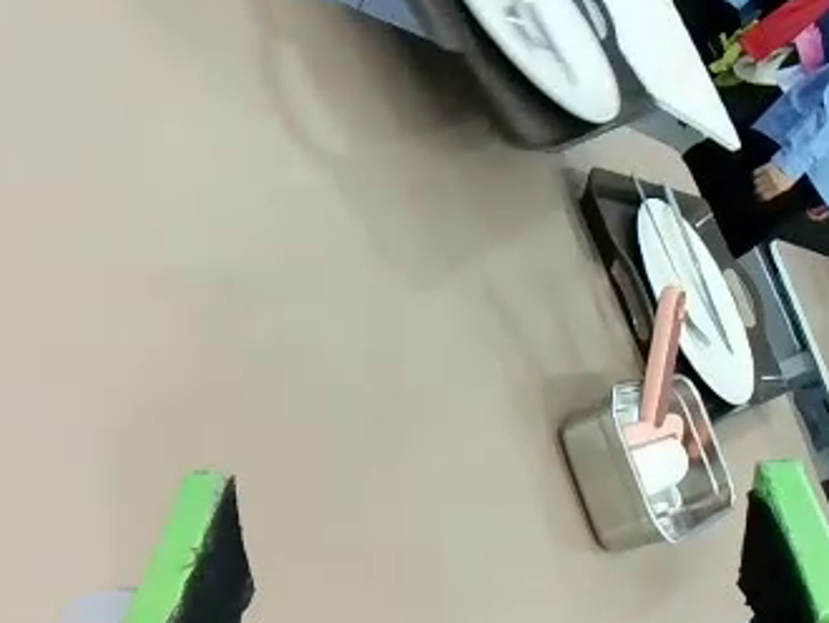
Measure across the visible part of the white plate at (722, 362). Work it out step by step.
True size ≈ 25.6 cm
Edges: (648, 199), (745, 403)
Apparent size = √((745 − 648)² + (403 − 199)²) = 226 px
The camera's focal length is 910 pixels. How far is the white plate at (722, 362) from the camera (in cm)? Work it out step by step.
Depth = focal length × true size ÷ apparent size = 910 × 25.6 ÷ 226 = 103.1 cm
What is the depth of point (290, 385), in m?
0.48
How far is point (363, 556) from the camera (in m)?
0.46
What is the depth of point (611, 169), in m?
0.95
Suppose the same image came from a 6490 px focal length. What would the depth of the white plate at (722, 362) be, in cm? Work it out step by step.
Depth = focal length × true size ÷ apparent size = 6490 × 25.6 ÷ 226 = 735.2 cm
